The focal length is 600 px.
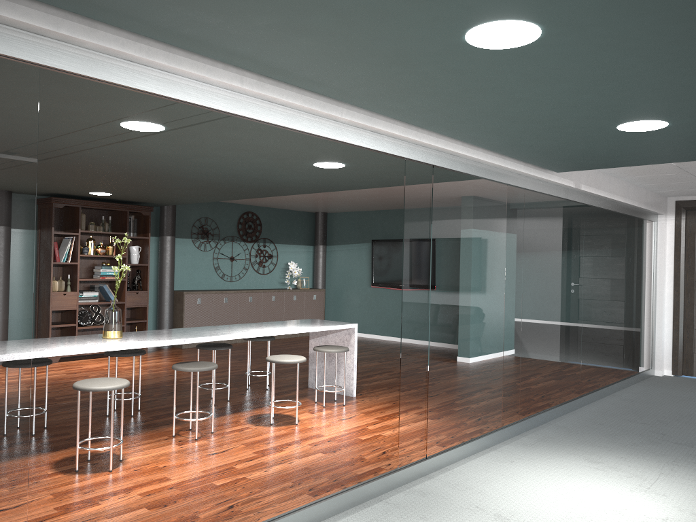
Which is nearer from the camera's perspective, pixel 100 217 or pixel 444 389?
pixel 444 389

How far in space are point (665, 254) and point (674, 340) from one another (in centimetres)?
105

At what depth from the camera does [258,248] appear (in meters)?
10.2

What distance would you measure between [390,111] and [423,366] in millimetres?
1544

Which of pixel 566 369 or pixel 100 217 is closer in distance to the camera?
pixel 566 369

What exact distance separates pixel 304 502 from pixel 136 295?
5.54 meters

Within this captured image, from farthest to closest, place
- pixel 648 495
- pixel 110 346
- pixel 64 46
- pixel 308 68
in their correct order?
1. pixel 110 346
2. pixel 648 495
3. pixel 308 68
4. pixel 64 46

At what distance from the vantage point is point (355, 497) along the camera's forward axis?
10.3 ft

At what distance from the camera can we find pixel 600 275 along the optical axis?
5.94 m

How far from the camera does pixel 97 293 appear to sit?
303 inches

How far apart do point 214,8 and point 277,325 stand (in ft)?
12.4

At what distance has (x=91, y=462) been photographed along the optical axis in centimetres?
372

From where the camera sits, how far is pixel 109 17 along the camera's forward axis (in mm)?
1934

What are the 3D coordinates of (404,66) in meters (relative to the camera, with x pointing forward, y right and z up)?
(2.35, 0.22, 0.76)

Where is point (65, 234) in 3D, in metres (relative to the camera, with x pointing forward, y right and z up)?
(7.29, -3.42, 0.32)

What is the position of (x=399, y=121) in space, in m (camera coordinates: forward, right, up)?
(3.27, 0.28, 0.76)

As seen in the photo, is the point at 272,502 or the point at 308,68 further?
the point at 272,502

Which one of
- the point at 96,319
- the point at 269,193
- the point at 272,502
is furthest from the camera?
the point at 96,319

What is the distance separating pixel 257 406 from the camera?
208 inches

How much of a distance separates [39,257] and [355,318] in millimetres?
5248

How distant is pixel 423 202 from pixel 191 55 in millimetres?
1757

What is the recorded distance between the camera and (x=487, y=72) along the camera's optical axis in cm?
239

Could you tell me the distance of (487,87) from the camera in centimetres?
258
